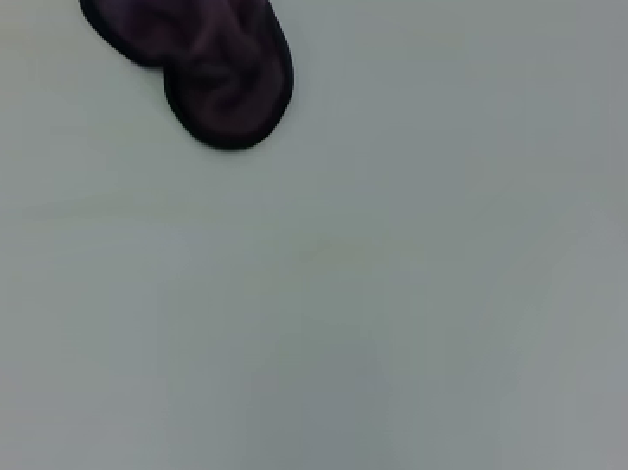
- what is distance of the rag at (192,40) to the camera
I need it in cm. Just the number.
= 60.0
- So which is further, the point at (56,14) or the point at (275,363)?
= point at (56,14)
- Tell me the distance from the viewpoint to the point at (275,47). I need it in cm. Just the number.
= 61.7
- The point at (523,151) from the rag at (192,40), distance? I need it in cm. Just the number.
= 19.9
